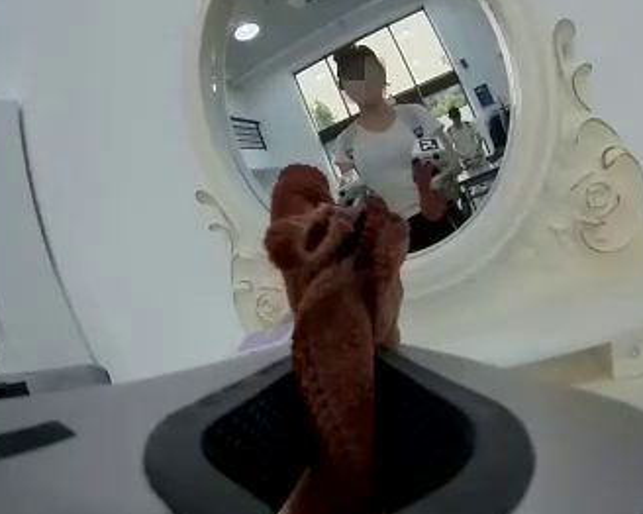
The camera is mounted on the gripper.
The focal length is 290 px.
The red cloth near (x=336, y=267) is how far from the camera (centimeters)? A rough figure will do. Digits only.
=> 10
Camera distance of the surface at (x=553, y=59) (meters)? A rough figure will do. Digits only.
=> 0.23
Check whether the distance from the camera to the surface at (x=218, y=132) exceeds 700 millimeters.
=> no
